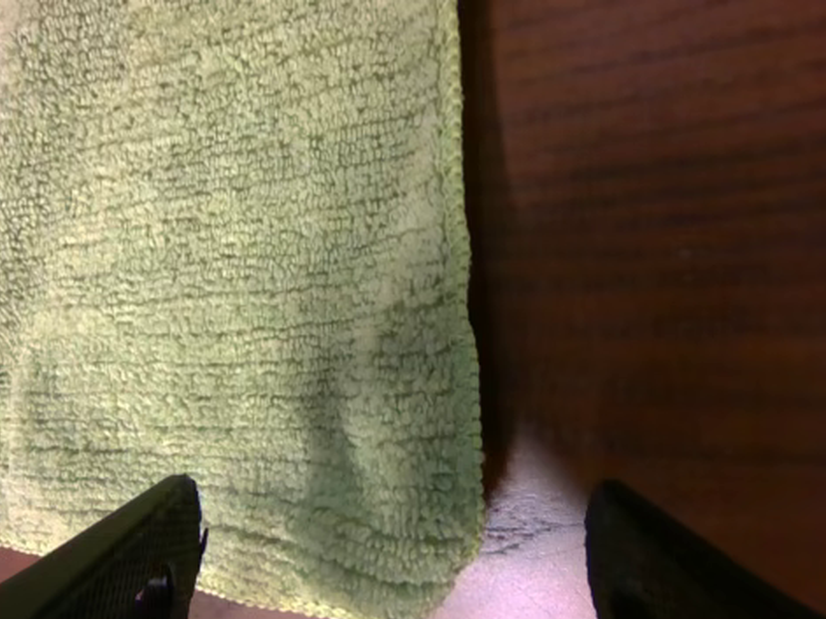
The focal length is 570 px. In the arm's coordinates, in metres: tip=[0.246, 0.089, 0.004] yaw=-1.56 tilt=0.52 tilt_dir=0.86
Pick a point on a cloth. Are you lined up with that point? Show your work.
Cloth: at (185, 263)
Spot straight below the gripper: (402, 506)
Error right in the image ≈ -0.059 m
Error up in the image ≈ 0.043 m
Image right, in the arm's axes = (cos(yaw), sin(yaw)) = (cos(-1.56), sin(-1.56)) = (0.011, -1.000)
Image up, in the arm's axes = (-sin(yaw), cos(yaw)) = (1.000, 0.011)
Move = error right * image right + error up * image up = -0.059 * (0.011, -1.000) + 0.043 * (1.000, 0.011) = (0.042, 0.059) m
Goal = tip + move = (0.246, 0.089) + (0.042, 0.059) = (0.288, 0.148) m
Length of the move = sqrt(0.042^2 + 0.059^2) = 0.072 m
Lined up (within 0.02 m)? 0.072 >= 0.02, so no
